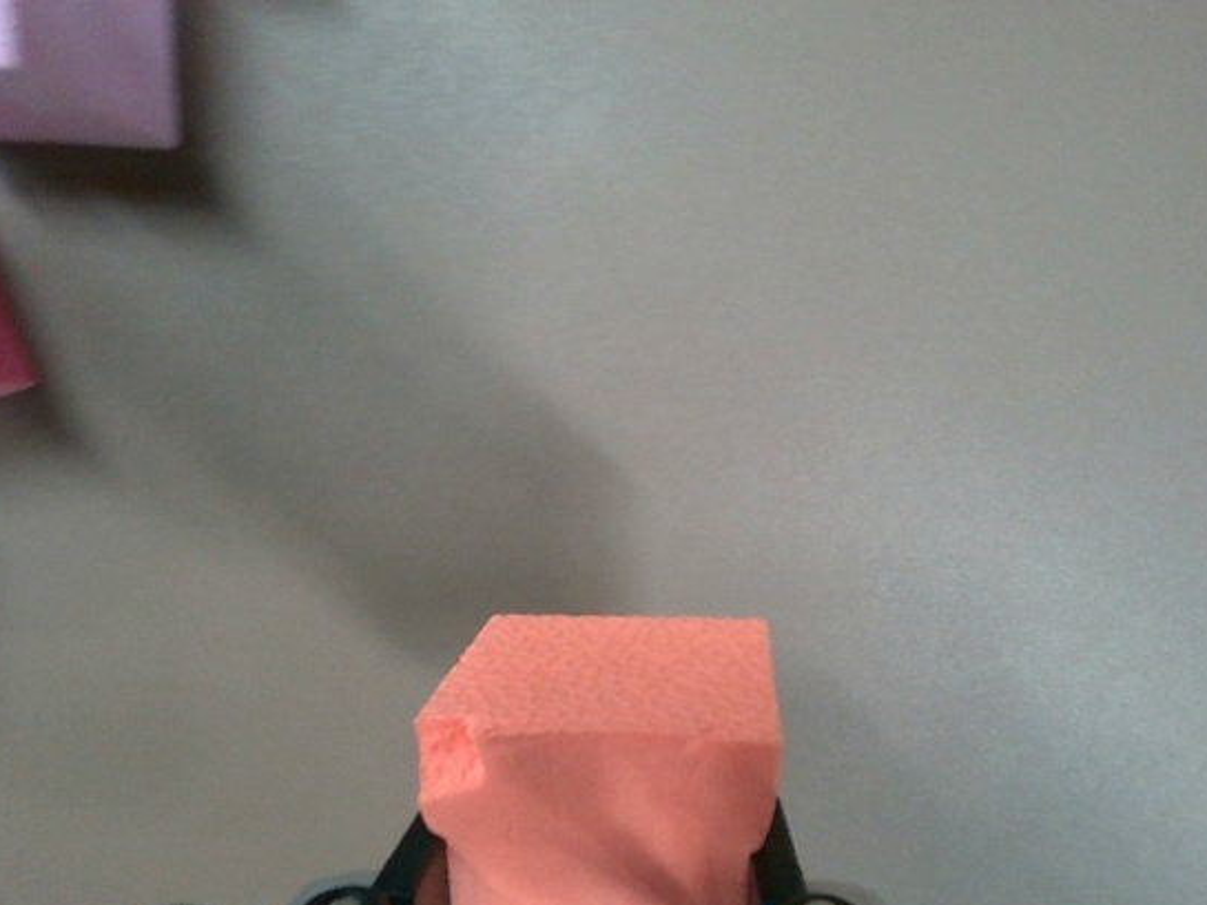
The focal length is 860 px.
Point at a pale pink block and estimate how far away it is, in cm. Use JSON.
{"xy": [58, 71], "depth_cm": 19.8}
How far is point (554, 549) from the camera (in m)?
0.262
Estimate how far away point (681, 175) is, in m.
0.240
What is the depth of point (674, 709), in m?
0.143
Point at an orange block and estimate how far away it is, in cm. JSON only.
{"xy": [599, 751], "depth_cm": 13.5}
